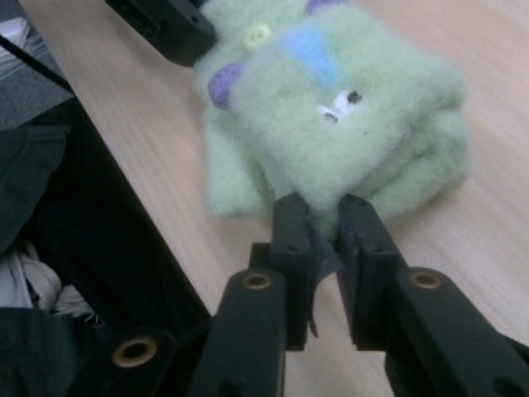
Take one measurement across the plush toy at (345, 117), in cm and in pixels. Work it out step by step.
True size ≈ 8.3 cm
Opposite edges: (205, 117), (462, 117)
Apparent size = 462 - 205 = 257 px
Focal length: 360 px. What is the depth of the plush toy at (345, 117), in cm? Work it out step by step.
Depth = focal length × true size / apparent size = 360 × 8.3 / 257 = 11.6 cm
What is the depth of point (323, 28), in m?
0.103
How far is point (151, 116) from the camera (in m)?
0.176
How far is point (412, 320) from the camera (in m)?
0.060
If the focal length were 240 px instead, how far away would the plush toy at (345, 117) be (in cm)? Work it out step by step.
Depth = focal length × true size / apparent size = 240 × 8.3 / 257 = 7.8 cm
